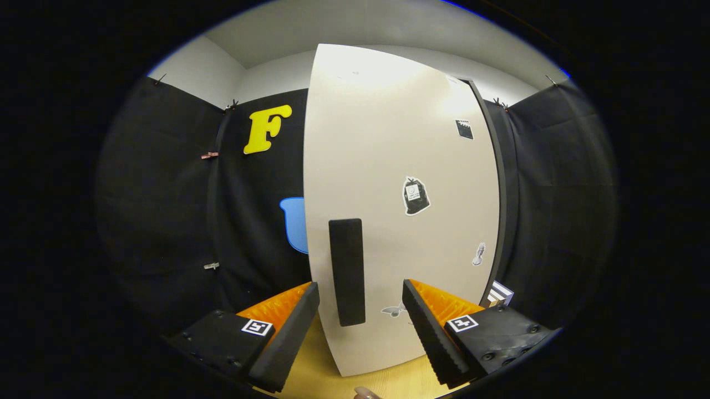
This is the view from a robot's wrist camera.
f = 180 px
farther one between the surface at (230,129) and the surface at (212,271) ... the surface at (230,129)
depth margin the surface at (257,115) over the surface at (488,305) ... 37.2 cm
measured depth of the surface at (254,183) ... 74.8 cm
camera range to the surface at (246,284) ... 73.4 cm
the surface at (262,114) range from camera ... 73.9 cm
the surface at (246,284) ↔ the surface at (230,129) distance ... 98.4 cm
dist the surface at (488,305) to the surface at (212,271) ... 119.0 cm
